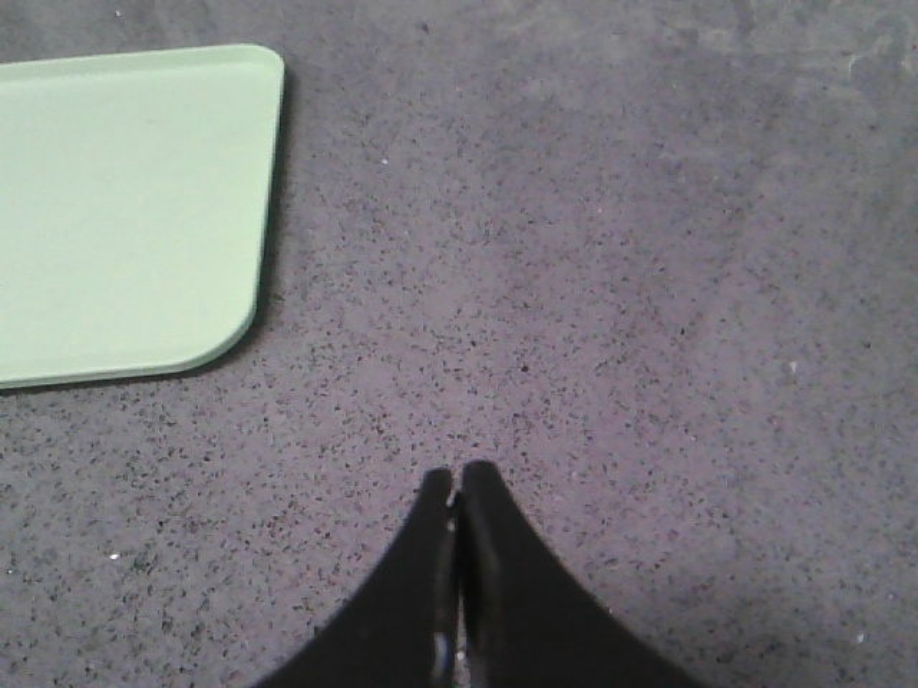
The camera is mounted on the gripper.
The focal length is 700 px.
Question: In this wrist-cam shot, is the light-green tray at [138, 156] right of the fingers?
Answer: no

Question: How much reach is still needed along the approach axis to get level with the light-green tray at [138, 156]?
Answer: approx. 32.4 cm

